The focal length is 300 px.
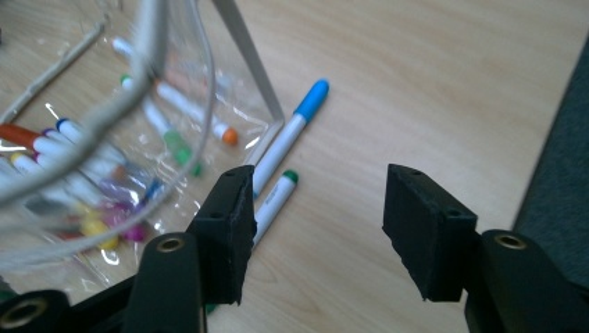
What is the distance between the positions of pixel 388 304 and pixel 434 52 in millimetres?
250

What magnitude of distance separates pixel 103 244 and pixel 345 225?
0.196 m

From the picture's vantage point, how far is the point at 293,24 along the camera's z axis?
332 millimetres

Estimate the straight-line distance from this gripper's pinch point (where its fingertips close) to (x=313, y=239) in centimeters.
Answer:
14.7

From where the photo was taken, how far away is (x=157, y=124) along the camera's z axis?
0.292m

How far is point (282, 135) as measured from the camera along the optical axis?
268mm

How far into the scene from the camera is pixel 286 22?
333mm

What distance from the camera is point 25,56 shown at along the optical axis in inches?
12.98

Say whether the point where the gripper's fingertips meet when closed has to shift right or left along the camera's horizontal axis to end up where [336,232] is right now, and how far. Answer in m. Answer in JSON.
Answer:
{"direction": "right", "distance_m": 0.027}

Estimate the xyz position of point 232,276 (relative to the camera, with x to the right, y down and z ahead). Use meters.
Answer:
(-0.015, 0.027, 0.073)

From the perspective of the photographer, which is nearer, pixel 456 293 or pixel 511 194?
pixel 456 293

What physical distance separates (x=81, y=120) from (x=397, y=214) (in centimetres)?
32.2

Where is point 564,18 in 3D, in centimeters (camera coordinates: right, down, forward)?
(28.9, -15.8, 32.1)

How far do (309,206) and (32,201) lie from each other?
0.240 meters

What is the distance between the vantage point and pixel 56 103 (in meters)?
0.305

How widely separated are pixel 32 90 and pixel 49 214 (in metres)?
0.141

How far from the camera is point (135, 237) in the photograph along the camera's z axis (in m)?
0.244

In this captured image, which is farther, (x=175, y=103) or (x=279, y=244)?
(x=175, y=103)

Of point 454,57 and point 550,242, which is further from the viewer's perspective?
point 550,242

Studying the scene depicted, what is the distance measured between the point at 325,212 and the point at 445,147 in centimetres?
12.5

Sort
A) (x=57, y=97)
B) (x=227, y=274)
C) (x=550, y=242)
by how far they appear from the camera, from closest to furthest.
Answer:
(x=227, y=274), (x=57, y=97), (x=550, y=242)

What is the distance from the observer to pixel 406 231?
8.8 centimetres

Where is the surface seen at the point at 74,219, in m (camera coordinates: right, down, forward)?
(-0.182, 0.044, 0.248)

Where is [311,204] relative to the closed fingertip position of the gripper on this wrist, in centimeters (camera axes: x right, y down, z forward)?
(0.6, 2.6, 14.7)

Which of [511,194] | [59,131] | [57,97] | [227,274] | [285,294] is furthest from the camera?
[57,97]

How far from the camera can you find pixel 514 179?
26.0 cm

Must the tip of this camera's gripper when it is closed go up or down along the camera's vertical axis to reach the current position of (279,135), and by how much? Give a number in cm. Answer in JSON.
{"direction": "up", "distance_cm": 3.4}
